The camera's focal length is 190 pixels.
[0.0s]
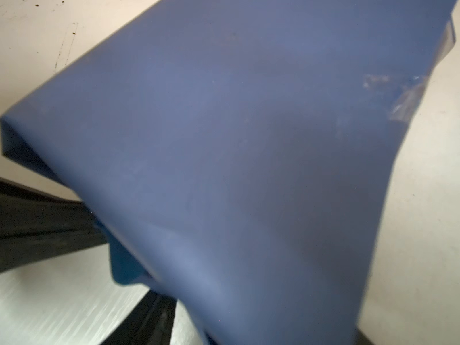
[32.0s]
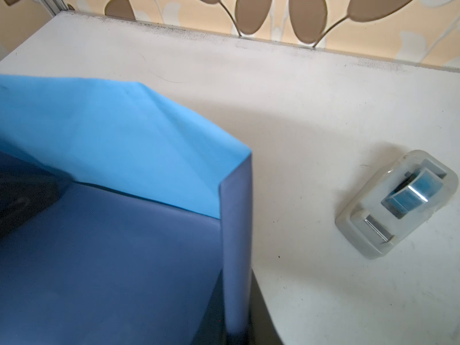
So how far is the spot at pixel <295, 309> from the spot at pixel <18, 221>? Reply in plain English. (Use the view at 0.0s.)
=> The vector from the spot at pixel <295, 309> to the spot at pixel <18, 221> has a length of 0.101 m.
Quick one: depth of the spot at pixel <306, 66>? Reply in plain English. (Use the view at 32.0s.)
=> The depth at the spot at pixel <306, 66> is 0.344 m.
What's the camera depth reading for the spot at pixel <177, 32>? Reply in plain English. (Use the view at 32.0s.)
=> The range from the camera to the spot at pixel <177, 32> is 0.421 m.
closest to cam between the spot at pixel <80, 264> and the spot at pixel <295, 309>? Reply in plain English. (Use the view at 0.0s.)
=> Of the spot at pixel <80, 264> and the spot at pixel <295, 309>, the one in front from the camera's view is the spot at pixel <295, 309>.
